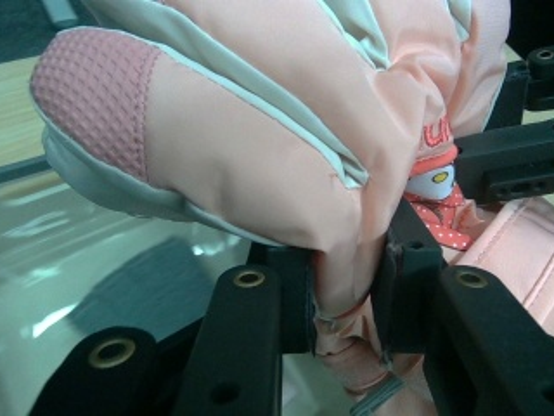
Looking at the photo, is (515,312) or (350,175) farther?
(350,175)

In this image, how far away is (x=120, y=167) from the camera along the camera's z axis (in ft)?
0.234

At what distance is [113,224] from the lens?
1.050 ft

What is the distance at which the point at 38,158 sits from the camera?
24.5 centimetres

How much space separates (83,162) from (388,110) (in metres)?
0.061

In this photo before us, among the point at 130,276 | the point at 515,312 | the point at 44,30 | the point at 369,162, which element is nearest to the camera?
the point at 515,312

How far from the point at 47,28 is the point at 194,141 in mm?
1458

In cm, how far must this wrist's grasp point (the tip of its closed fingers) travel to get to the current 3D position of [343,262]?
3.0

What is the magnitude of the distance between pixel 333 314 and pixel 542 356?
0.162 ft

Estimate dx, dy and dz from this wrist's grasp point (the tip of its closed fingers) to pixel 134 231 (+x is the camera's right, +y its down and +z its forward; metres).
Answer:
(-0.136, 0.012, 0.209)

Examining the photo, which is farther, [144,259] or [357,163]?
[144,259]

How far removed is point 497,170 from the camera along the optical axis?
3.50 inches

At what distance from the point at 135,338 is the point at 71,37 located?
0.175 ft

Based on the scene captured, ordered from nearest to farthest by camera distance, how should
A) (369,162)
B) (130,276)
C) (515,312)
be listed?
(515,312), (369,162), (130,276)

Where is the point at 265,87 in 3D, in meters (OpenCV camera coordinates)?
(-0.002, -0.023, 0.072)

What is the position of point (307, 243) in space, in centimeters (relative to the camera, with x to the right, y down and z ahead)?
(0.7, 0.7, 7.9)

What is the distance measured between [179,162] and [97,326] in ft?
0.844

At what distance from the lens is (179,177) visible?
73mm

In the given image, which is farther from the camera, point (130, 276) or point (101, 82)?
point (130, 276)

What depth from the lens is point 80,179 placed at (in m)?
0.077

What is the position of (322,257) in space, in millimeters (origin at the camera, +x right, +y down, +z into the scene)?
(10, 11, 82)

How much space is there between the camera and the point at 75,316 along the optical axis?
28.4cm

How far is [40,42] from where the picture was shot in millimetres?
1195

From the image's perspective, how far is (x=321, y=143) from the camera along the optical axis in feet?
0.249

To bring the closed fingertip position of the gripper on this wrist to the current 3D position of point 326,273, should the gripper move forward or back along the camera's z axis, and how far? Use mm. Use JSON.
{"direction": "back", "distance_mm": 28}

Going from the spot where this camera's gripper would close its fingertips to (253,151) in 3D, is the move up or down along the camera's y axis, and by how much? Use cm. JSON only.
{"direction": "up", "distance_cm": 1.8}
